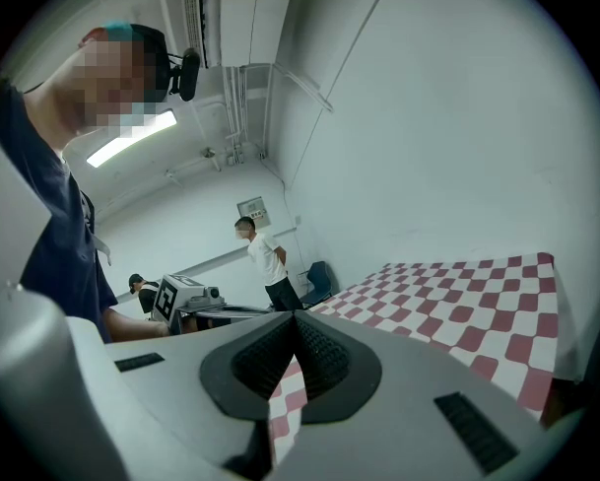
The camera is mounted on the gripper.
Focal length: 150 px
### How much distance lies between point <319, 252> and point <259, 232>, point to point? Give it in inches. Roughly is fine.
About 43 inches, straight-line.

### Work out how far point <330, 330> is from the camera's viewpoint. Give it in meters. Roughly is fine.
Estimated at 0.08 meters.

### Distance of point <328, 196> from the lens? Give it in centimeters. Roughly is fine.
Approximately 151 centimeters.

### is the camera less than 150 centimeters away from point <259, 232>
No

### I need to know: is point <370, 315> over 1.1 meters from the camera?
No

